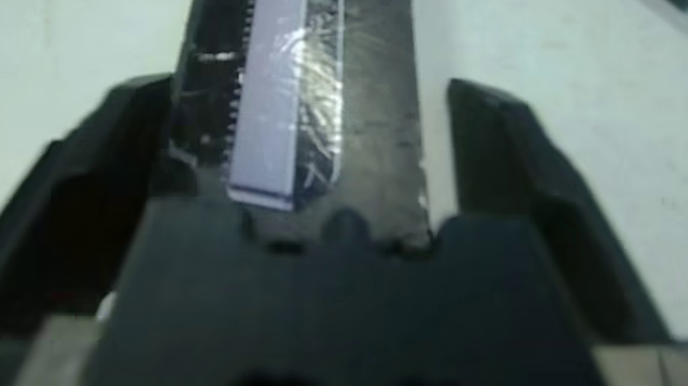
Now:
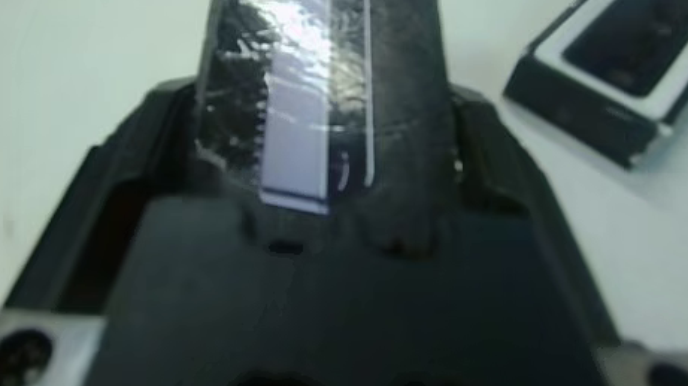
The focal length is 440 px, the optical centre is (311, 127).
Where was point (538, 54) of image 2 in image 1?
out of view
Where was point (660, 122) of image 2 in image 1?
out of view
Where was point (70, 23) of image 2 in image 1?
out of view
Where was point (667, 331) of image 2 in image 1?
[671, 164]
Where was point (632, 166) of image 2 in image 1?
out of view
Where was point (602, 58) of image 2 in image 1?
out of view
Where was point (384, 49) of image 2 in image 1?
moved
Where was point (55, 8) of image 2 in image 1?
out of view
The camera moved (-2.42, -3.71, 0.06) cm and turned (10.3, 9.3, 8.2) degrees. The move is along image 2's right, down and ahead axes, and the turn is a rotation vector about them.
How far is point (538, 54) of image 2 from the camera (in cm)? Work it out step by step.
Same point in image 1: out of view, so can't triangulate
Depth by eye ≈ 15.3 cm
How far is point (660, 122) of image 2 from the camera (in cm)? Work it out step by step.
Same point in image 1: out of view, so can't triangulate
Depth by eye ≈ 13.3 cm
